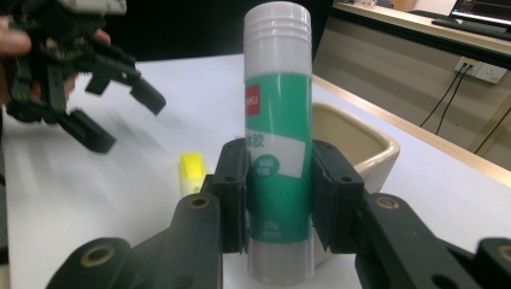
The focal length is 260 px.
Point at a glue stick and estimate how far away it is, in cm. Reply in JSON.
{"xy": [277, 21], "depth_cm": 8.8}
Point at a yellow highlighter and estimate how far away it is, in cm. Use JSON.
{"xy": [192, 161], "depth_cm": 27.3}
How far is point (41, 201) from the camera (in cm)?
22.5
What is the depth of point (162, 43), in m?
0.76
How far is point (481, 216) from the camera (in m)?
0.29
